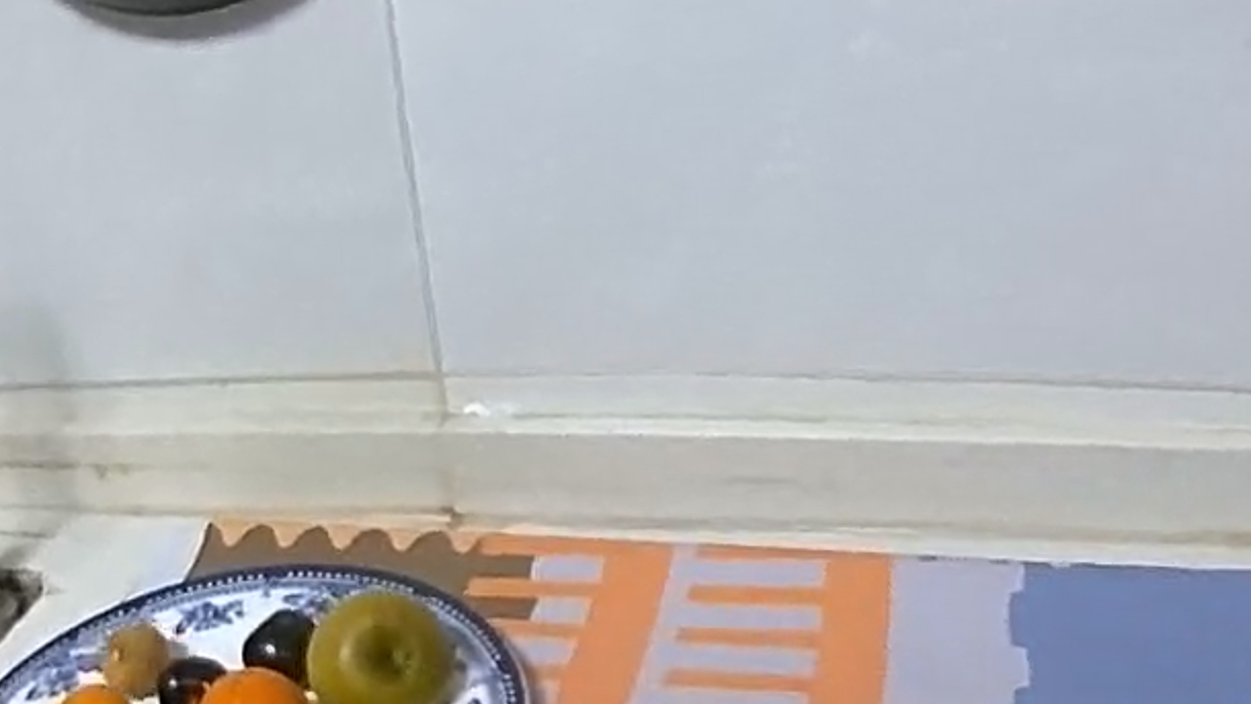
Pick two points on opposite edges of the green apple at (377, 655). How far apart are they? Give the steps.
Actual size: about 4.9 cm
Edge pixels: (314, 629), (450, 686)
Apparent size = sqrt((450 - 314)^2 + (686 - 629)^2) = 147 px
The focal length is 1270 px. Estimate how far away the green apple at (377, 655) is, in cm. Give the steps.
Distance = focal length * actual size / apparent size = 1270 * 4.9 / 147 = 42.3 cm
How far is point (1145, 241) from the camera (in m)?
0.457
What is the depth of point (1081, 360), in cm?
48.7
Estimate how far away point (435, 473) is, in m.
0.539
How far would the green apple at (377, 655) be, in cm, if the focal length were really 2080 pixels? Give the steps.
Distance = focal length * actual size / apparent size = 2080 * 4.9 / 147 = 69.3 cm
